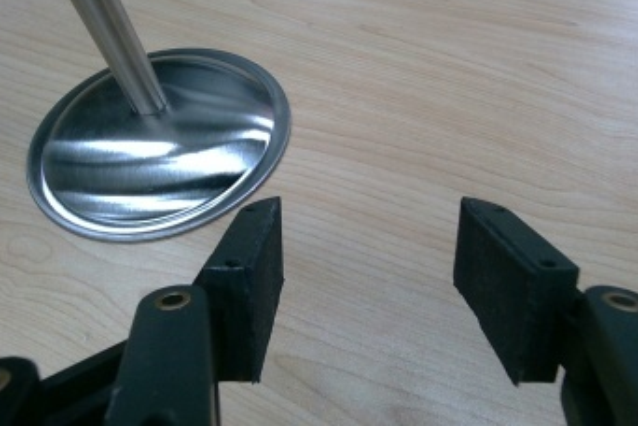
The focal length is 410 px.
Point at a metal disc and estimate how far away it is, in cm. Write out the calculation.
Position in the image: (137, 176)
Opposite edges: (30, 191), (285, 100)
Apparent size = √((285 - 30)² + (191 - 100)²) = 271 px
Physical size ≈ 14.4 cm
Depth = focal length · physical size / apparent size = 410 · 14.4 / 271 = 21.8 cm
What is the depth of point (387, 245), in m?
0.191
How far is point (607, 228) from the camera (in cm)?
19.3
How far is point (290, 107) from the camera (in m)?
0.244
